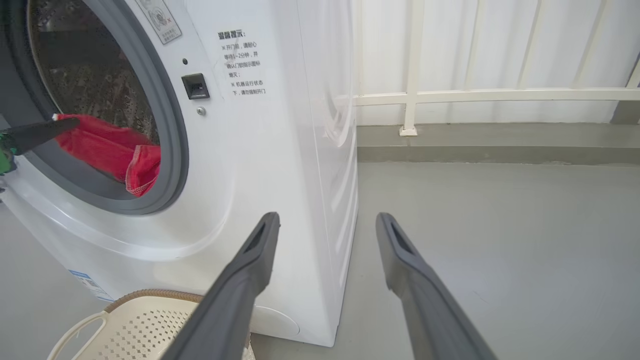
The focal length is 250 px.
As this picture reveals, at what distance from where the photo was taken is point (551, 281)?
50.9cm

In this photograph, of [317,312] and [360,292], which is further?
[360,292]

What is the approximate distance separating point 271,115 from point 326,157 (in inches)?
5.09

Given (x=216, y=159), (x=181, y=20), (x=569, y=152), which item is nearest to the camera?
(x=181, y=20)

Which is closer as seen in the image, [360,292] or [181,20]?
[181,20]

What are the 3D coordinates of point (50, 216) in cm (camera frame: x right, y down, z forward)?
(-46.1, 2.9, 39.9)

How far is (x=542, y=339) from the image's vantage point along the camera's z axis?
41.8 centimetres

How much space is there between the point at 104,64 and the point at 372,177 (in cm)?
84.7

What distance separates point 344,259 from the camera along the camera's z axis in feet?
1.711

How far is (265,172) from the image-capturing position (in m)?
0.241

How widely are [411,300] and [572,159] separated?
1202 mm

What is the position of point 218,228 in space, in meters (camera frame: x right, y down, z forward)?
(-0.130, 0.038, 0.313)

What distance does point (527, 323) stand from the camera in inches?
17.54

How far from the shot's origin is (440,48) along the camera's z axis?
0.929 meters

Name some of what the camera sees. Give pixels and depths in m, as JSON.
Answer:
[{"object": "washing machine", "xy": [240, 165], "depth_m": 0.242}]

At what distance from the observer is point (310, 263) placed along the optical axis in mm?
305

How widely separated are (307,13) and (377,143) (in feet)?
2.845

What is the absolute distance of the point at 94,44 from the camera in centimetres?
50.1
